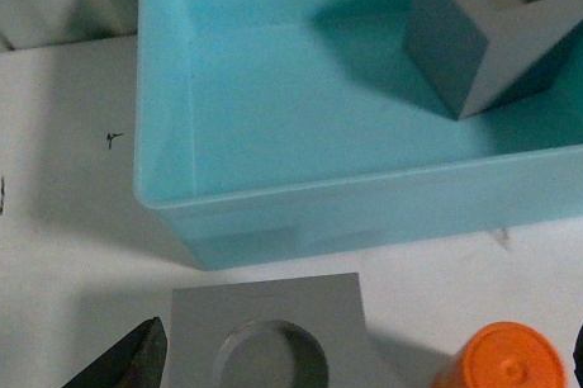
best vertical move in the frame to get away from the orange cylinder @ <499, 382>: up
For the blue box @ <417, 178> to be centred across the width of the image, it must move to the left.
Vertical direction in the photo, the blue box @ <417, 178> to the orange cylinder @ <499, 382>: down.
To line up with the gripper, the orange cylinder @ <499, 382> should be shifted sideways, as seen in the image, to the left.
